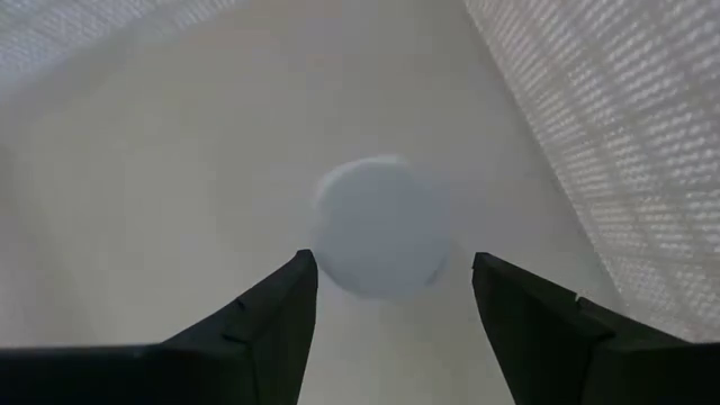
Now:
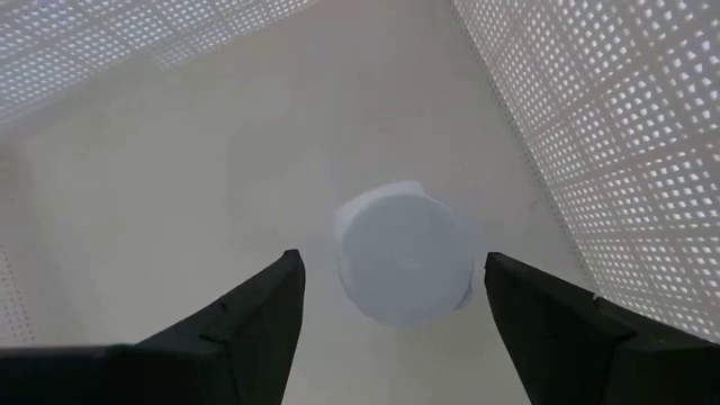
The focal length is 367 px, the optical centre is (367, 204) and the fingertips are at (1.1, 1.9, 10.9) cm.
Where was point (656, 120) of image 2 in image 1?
[656, 73]
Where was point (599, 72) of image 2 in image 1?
[596, 27]
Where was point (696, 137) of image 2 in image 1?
[698, 88]
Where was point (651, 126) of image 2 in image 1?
[651, 79]
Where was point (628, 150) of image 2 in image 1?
[627, 107]
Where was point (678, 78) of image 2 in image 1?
[679, 25]
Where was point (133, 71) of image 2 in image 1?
[115, 49]
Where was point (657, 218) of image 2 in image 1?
[658, 175]
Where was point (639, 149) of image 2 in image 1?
[639, 104]
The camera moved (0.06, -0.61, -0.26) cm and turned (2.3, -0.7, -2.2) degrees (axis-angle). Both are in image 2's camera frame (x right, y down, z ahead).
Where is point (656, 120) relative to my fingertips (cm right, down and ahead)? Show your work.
Match in image 1: (656, 73)
Lens distortion: small
Without the rotation = (656, 73) rotated by (-2.3, 0.7, 2.2) degrees = (664, 99)
Shift in y = 99 - 120 = -21 px
Pixels from centre = 99 - 204 = -105 px
Depth = (focal length * move down - pixels from centre * move ahead) / shift = (367 * (-0.61) - (-105) * (-0.26)) / (-21) = (-223.87 - 27.3) / (-21) = -251.17 / (-21) = 12.0 cm
Right of the camera ≈ 9.6 cm
Down from the camera ≈ -2.8 cm
From the fingertips = (right, down, depth) - fingertips = (9.6, -2.8, 12.0) - (1.1, 1.9, 10.9) = (8.5, -4.7, 1.1) cm
Would the fingertips close on that exact spot? no
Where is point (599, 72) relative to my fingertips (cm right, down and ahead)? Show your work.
Match in image 1: (596, 27)
Lens distortion: small
Without the rotation = (596, 27) rotated by (-2.3, 0.7, 2.2) degrees = (604, 52)
Shift in y = 52 - 72 = -20 px
Pixels from centre = 52 - 204 = -152 px
Depth = (focal length * move down - pixels from centre * move ahead) / shift = (367 * (-0.61) - (-152) * (-0.26)) / (-20) = (-223.87 - 39.52) / (-20) = -263.39 / (-20) = 13.2 cm
Right of the camera = (x - centre x) * depth / focal length = (599 - 367) * 13.2 / 367 = 8.3 cm
Down from the camera = (y - centre y) * depth / focal length = (72 - 204) * 13.2 / 367 = -4.7 cm
From the fingertips = (right, down, depth) - fingertips = (8.3, -4.7, 13.2) - (1.1, 1.9, 10.9) = (7.2, -6.6, 2.3) cm
Would the fingertips close on that exact spot? no
